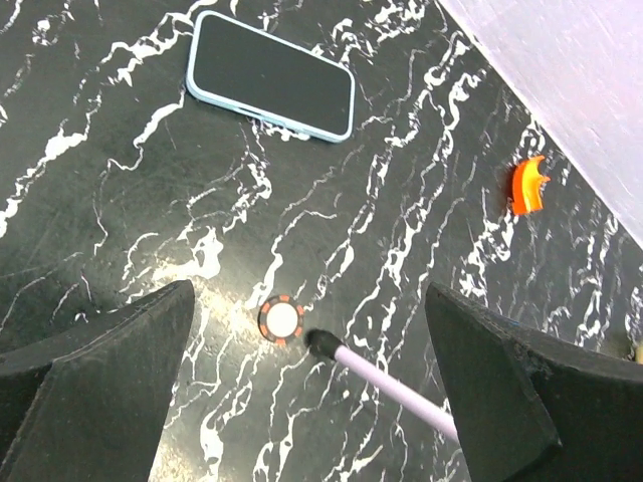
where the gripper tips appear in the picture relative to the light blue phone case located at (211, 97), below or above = below
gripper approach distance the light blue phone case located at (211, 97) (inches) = 8.1
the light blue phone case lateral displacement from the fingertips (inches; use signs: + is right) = -3.2
